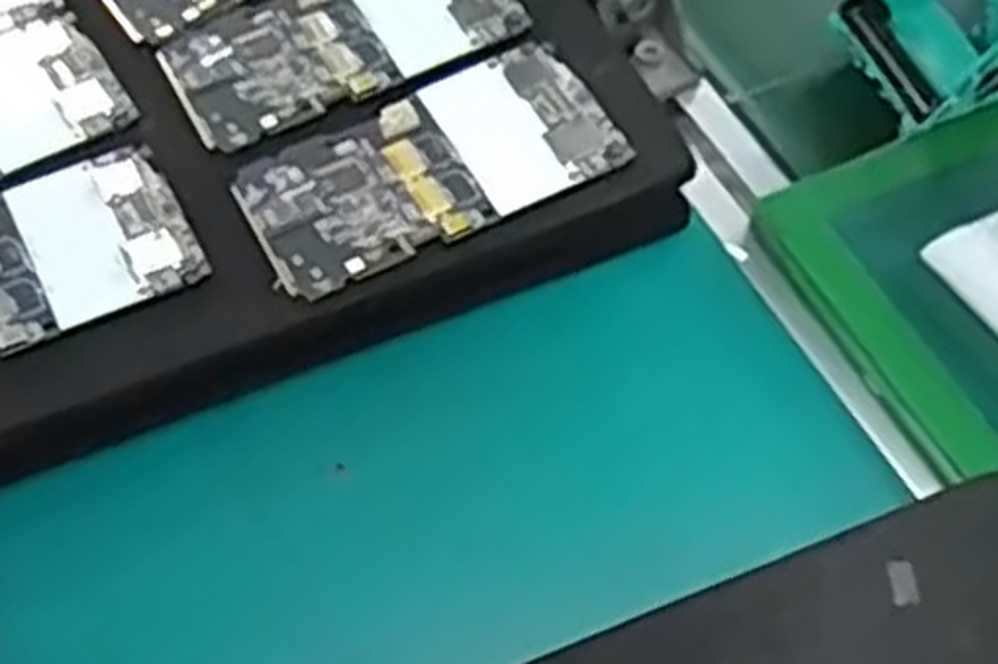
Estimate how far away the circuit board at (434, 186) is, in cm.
44.7
